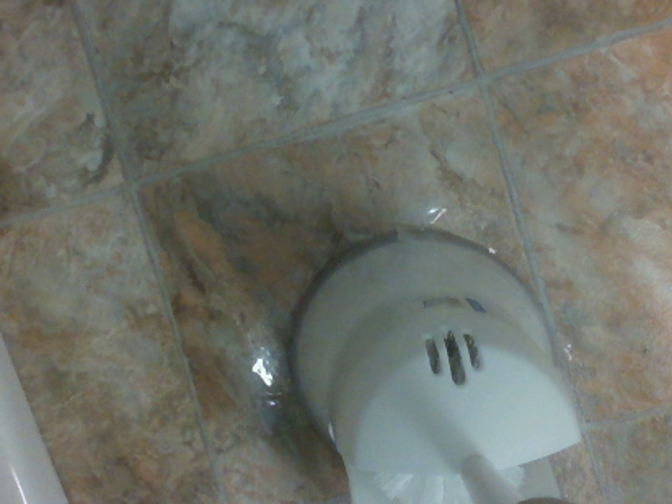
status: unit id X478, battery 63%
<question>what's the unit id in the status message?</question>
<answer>X478</answer>
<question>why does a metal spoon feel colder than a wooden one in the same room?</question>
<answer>metal conducts heat away from your hand faster than wood does, so it feels colder.</answer>
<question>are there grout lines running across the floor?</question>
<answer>yes, there are</answer>
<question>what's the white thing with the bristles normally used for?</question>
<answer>it's normally used for scrubbing the inside of a toilet bowl.</answer>
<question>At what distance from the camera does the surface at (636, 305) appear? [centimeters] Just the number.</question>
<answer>52.5</answer>
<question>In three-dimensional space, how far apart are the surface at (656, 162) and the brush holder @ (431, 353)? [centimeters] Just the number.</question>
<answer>21.1</answer>
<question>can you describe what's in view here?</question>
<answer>a white plastic toilet brush and its holder stand on a tiled floor, seen from above. the tiles are a mottled mix of brown, orange and grey with pale grout lines, and they look shiny in places. part of a smooth white object shows at the lower left edge.</answer>
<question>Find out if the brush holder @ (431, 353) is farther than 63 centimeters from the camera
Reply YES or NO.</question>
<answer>NO.</answer>
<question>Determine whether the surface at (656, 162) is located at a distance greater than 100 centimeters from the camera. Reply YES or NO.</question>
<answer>NO.</answer>
